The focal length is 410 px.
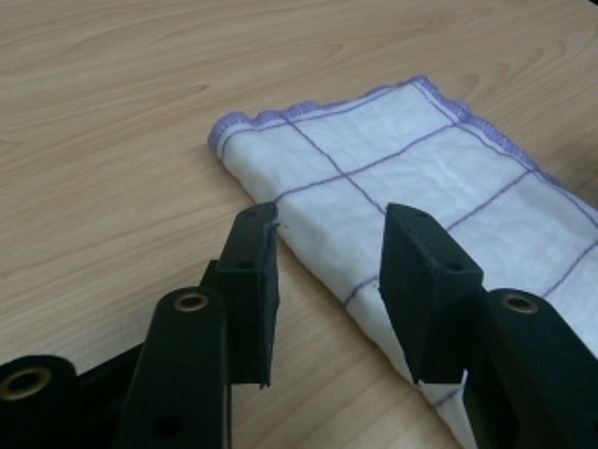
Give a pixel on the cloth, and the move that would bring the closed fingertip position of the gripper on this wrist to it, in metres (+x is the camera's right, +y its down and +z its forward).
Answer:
(421, 176), offset (0.048, -0.028, 0.075)

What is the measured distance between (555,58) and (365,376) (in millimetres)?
293

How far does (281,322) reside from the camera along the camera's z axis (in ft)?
0.47

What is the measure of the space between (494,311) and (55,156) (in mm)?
175

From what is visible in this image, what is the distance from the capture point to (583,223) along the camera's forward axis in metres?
0.19

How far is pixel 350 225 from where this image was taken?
0.15m

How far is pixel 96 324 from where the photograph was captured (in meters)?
0.13

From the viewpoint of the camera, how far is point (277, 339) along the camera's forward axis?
0.464 ft

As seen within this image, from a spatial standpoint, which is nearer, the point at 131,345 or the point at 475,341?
the point at 475,341

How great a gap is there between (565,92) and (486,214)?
15.8cm

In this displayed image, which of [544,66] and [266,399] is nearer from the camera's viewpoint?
[266,399]

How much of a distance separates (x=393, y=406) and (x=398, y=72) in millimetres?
198

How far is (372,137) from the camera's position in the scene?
19.5 cm

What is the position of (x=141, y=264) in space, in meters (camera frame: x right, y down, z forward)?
(-0.058, 0.015, 0.148)

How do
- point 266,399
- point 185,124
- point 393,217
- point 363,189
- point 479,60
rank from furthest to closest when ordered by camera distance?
point 479,60
point 185,124
point 363,189
point 266,399
point 393,217

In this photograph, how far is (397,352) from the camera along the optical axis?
0.448 ft

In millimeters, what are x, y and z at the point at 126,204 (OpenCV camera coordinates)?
(-70, -8, 162)

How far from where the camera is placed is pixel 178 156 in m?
0.18
